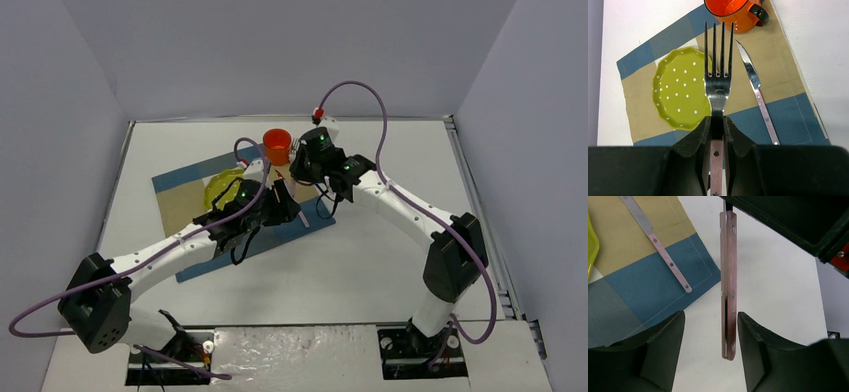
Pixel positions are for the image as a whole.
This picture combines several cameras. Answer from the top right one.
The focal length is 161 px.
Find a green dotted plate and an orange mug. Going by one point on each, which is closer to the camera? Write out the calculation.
Green dotted plate: pixel (679, 92), depth: about 39.3 cm
Orange mug: pixel (732, 14), depth: about 25.6 cm
Comparison: 25.6 < 39.3
Closer: orange mug
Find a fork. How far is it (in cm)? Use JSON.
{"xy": [718, 75], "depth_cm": 13.9}
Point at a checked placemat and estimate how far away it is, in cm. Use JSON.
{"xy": [783, 70], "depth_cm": 29.6}
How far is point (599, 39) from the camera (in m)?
0.569
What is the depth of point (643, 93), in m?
0.454
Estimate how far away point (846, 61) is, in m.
0.259
